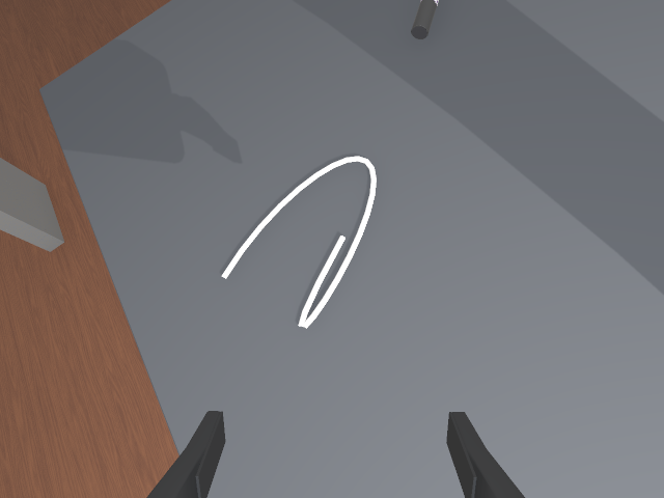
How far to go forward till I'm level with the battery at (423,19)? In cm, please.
Estimated 37.2 centimetres.
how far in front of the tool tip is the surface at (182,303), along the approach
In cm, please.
That'd be 24.8 centimetres.
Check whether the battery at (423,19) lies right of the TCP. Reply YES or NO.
YES
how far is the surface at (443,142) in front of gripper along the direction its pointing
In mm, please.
Around 293 millimetres forward.
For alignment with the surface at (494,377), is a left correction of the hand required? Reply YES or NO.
NO
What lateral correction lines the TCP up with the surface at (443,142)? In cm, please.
About 10.2 centimetres to the right.
